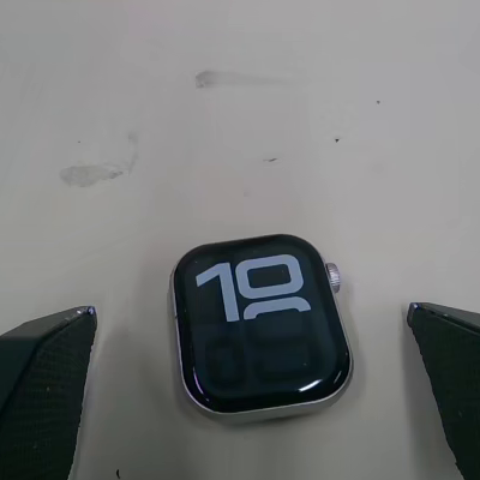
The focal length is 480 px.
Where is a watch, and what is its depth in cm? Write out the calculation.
Location: (265, 354)
Edge pixels: (248, 239), (272, 417)
Span in pixels = sqrt((272 - 248)^2 + (417 - 239)^2) = 180 px
True span: about 4.0 cm
Distance from the camera = focal length * true span / span in pixels = 480 * 4.0 / 180 = 10.7 cm
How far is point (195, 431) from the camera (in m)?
0.102
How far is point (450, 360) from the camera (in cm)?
8.8
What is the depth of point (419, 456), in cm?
9.6
